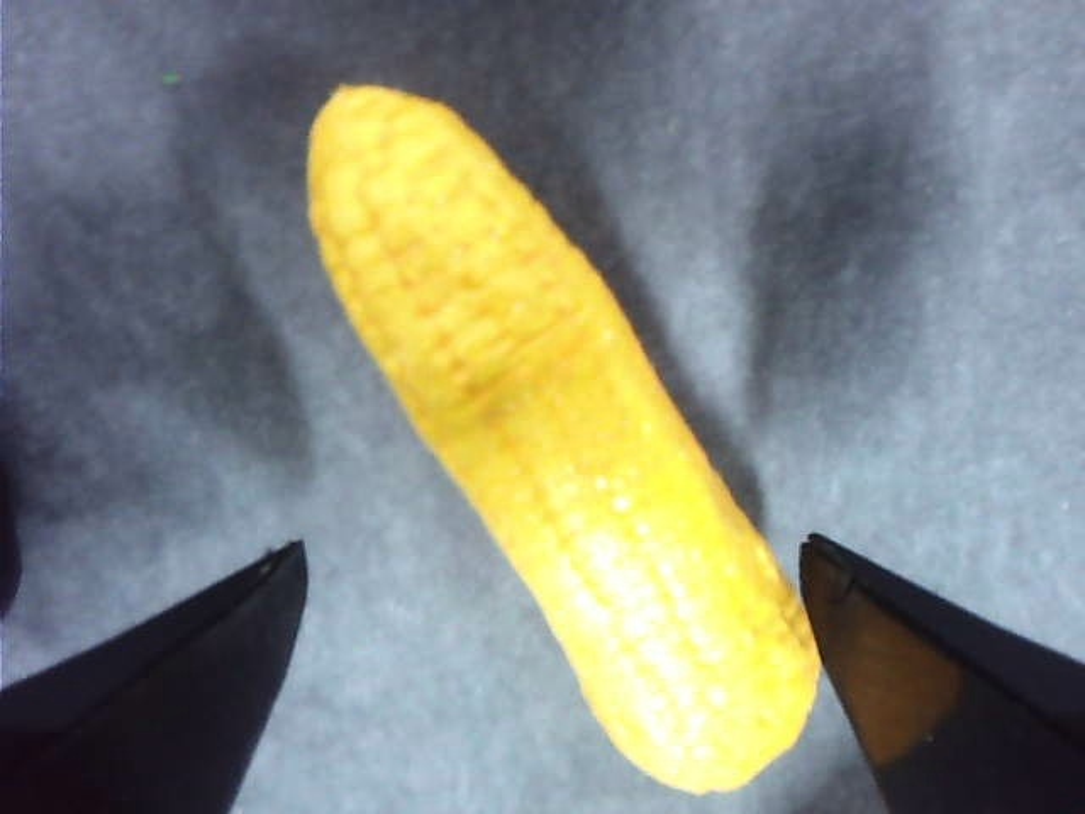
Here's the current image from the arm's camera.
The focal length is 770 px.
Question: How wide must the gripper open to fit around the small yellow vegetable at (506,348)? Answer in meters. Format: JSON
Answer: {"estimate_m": 0.037}

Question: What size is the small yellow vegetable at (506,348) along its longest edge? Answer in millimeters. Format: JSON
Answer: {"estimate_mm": 133}

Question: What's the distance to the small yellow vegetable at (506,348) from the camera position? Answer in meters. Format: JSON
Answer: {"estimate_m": 0.117}

